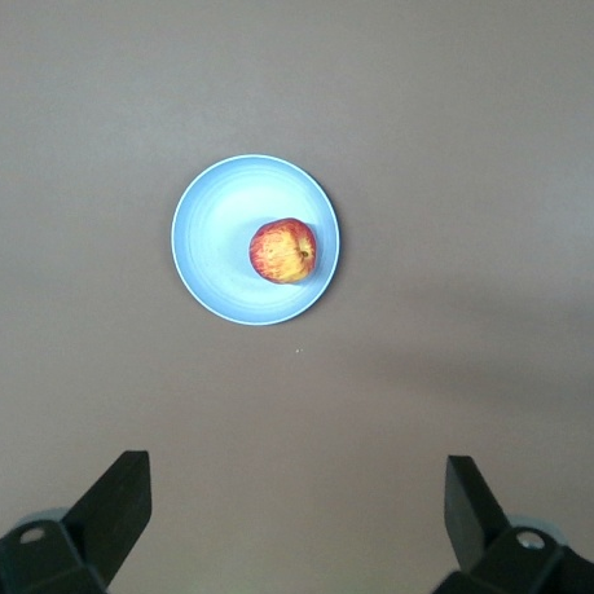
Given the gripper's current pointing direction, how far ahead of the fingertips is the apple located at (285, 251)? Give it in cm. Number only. 38.3
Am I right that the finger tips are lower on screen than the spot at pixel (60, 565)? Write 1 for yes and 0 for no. 0
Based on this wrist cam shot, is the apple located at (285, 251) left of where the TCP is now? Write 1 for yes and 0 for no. 1
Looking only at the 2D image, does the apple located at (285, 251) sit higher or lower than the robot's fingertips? higher
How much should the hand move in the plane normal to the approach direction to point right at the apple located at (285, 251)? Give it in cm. 3.9 left and 7.6 up
